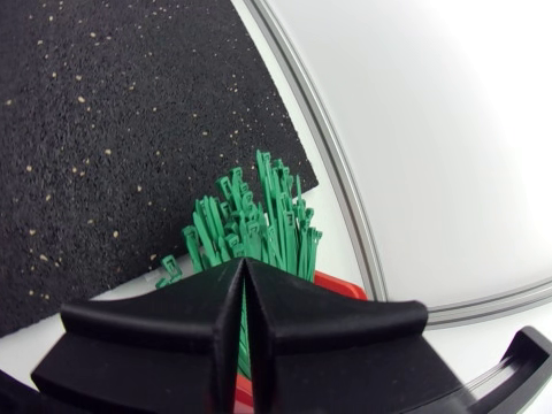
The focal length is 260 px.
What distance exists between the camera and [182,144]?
9.85 inches

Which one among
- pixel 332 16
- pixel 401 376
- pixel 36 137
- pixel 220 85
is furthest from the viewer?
pixel 332 16

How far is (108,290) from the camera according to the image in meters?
0.164

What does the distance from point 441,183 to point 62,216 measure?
55.7cm

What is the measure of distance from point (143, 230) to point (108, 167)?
0.062 metres

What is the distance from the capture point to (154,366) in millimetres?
33

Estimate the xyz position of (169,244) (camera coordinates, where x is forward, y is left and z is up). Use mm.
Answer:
(215, 93, -34)

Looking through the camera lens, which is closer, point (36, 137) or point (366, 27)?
point (36, 137)

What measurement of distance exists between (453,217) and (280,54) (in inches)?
19.08

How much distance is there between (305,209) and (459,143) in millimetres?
368

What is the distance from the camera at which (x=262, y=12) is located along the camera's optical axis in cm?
46.4

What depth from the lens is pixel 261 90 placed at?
0.387m

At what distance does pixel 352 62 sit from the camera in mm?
453

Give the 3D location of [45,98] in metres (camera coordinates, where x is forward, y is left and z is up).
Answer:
(0.142, 0.193, 0.091)

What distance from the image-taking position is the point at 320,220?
17.49 inches

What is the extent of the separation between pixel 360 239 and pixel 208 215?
1.429ft

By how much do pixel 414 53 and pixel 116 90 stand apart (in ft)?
1.598

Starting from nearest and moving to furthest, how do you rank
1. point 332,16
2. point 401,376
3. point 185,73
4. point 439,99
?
point 401,376 → point 185,73 → point 439,99 → point 332,16

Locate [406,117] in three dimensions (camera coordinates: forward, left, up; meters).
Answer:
(0.433, -0.252, 0.164)

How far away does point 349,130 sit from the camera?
1.662 feet

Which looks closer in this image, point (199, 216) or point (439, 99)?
point (199, 216)

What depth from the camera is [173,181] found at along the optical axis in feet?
0.764

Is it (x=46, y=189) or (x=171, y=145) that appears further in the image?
(x=171, y=145)
